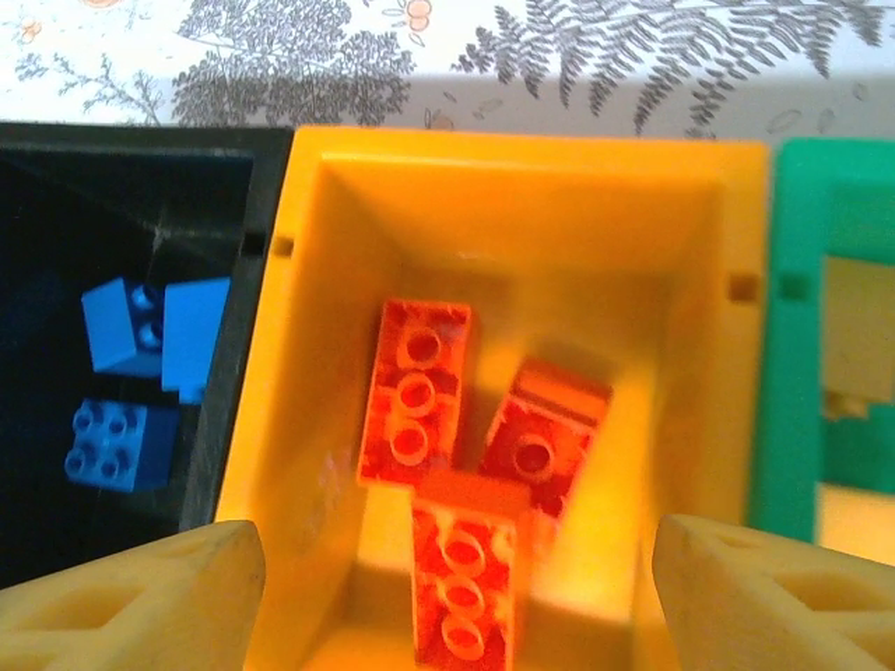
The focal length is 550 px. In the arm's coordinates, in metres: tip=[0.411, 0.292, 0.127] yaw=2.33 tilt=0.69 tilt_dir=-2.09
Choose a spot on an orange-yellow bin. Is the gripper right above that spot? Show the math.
Orange-yellow bin: pixel (604, 257)
Spot straight below the gripper: (506, 509)
Offset right in the image ≈ 0.032 m
Offset up in the image ≈ 0.077 m
Image right, in the arm's axes = (cos(yaw), sin(yaw)) = (cos(2.33), sin(2.33)) = (-0.688, 0.725)
Image up, in the arm's axes = (-sin(yaw), cos(yaw)) = (-0.725, -0.688)
Move = offset right · image right + offset up · image up = 0.032 · (-0.688, 0.725) + 0.077 · (-0.725, -0.688) = (-0.078, -0.030) m
Goal = tip + move = (0.411, 0.292) + (-0.078, -0.030) = (0.333, 0.262) m
Distance to move = √((-0.078)² + (-0.030)²) = 0.084 m
Lined up (within 0.02 m)? 0.084 ≥ 0.02, so no
